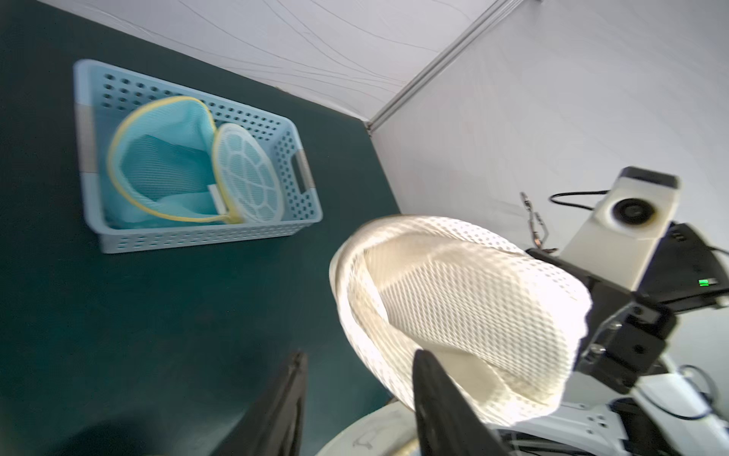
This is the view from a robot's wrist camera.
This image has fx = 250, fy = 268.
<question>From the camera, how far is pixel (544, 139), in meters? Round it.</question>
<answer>0.64</answer>
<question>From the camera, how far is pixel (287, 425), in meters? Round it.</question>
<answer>0.08</answer>
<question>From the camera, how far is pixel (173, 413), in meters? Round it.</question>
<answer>0.29</answer>
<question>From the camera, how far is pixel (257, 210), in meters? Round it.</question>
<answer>0.43</answer>
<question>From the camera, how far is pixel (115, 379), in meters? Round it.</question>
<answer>0.27</answer>
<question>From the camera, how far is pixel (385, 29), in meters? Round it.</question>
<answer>0.63</answer>
